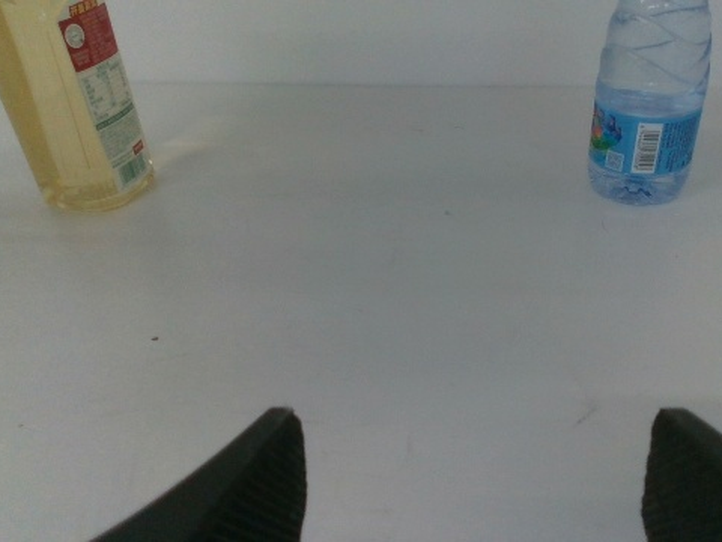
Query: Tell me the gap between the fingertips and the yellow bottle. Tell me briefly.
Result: Close to 384 millimetres.
